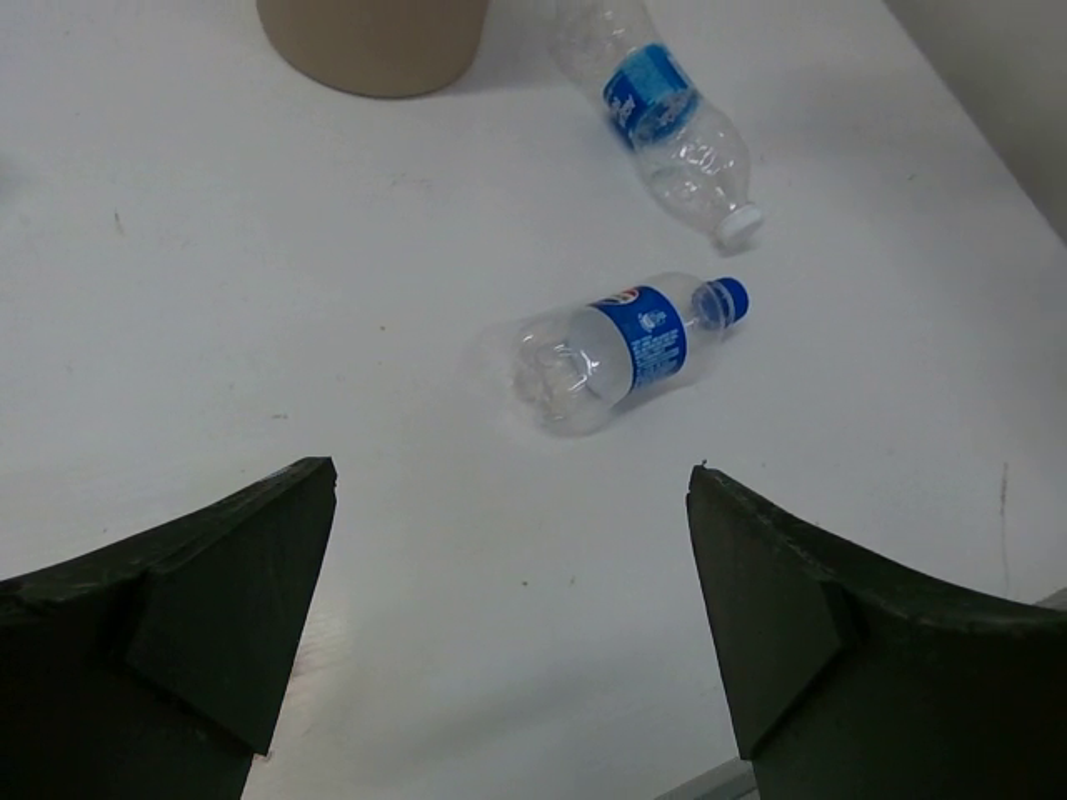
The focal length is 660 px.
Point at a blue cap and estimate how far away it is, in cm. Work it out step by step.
Position in the image: (731, 295)
Endpoints: (715, 281), (736, 322)
Size in the image = √((736 − 715)² + (322 − 281)²) = 46 px
Physical size ≈ 2.9 cm
Distance = focal length × physical size ÷ size in the image = 660 × 2.9 ÷ 46 = 41.6 cm
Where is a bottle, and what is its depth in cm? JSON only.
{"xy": [691, 154], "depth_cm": 46.4}
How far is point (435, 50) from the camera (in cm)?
43.2
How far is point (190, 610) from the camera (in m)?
0.089
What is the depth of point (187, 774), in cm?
9.0
